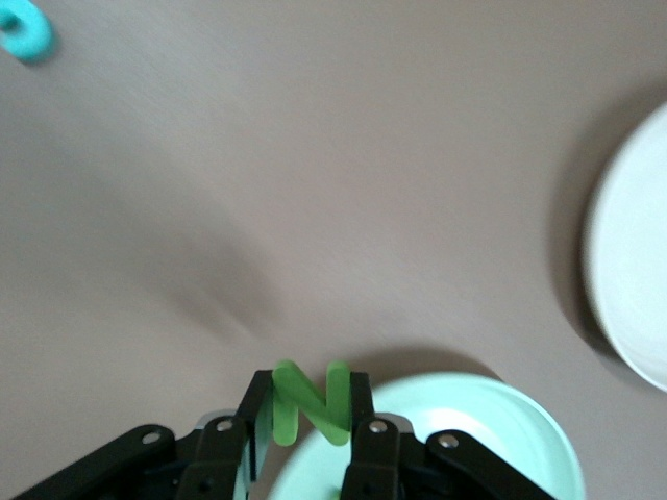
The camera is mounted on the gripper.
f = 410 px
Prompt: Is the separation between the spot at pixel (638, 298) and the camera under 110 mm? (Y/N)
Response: N

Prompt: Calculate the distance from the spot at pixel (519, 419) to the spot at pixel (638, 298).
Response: Approximately 113 mm

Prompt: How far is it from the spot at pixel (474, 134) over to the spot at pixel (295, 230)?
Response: Approximately 118 mm

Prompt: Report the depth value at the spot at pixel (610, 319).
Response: Approximately 250 mm

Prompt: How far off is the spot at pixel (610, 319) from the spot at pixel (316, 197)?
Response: Approximately 198 mm

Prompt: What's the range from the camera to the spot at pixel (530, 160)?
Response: Approximately 242 mm

